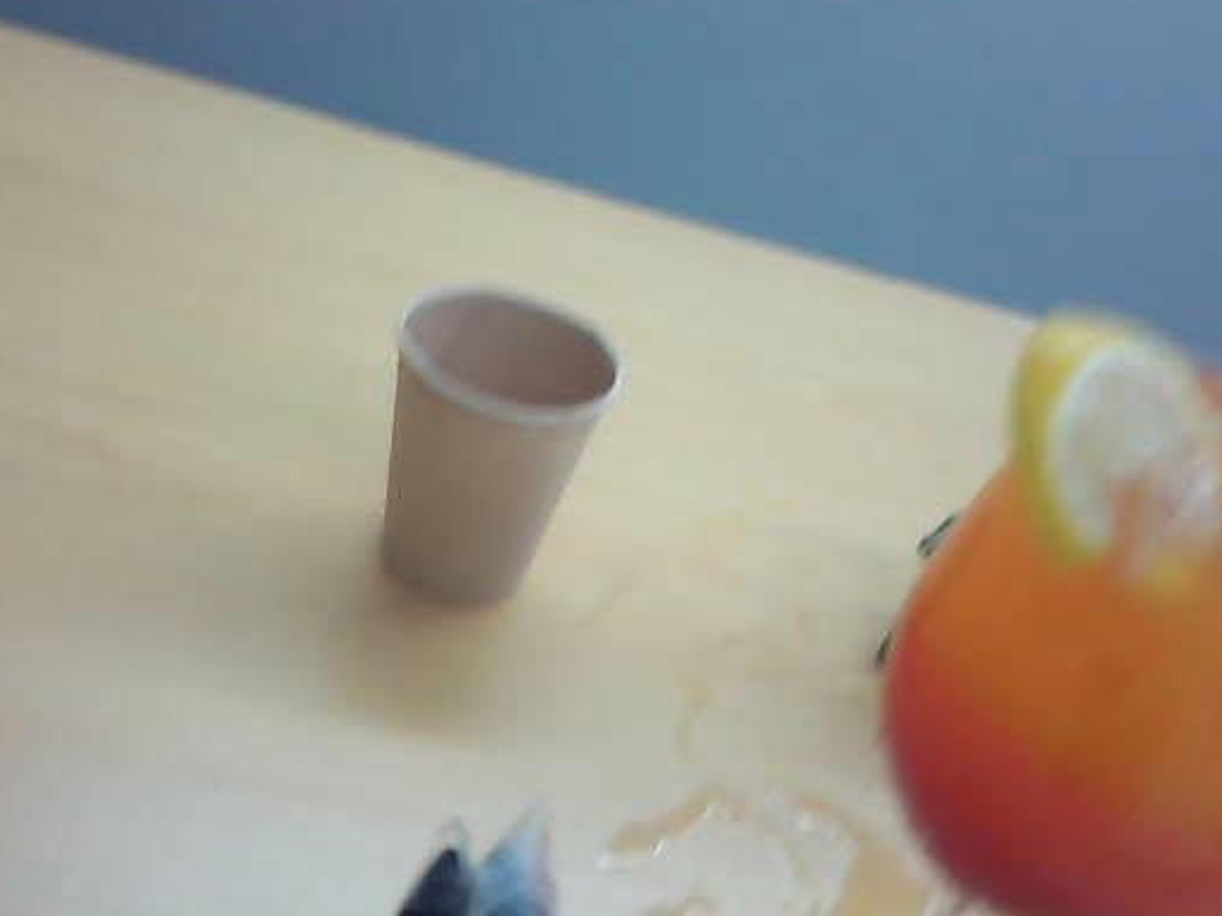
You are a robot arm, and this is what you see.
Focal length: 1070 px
The overall length of the paper cup works out to eleven centimetres.
In this photo, of the paper cup and the lemon slice, the one closer to the camera is the lemon slice.
From the image, the width of the paper cup is estimated at six centimetres.
